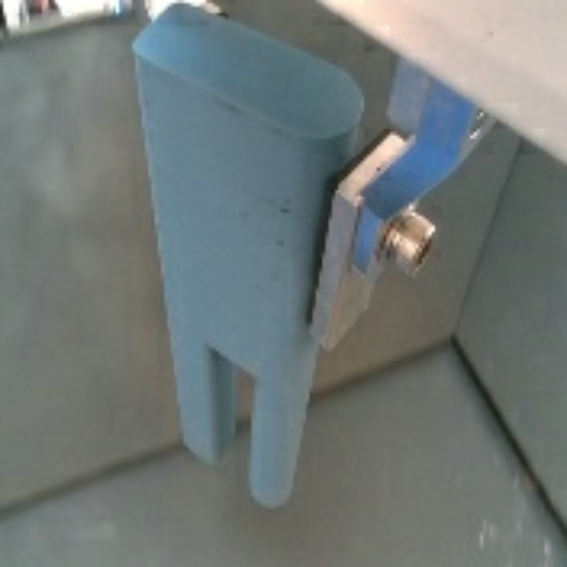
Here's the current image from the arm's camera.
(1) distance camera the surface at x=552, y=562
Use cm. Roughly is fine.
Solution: 32 centimetres
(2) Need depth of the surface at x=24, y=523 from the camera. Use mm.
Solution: 298 millimetres
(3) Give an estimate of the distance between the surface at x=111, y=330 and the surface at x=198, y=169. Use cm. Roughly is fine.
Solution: 21 centimetres
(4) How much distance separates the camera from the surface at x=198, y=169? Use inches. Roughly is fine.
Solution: 5 inches
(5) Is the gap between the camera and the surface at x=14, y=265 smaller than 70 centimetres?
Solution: Yes
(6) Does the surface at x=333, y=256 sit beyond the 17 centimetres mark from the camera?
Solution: No
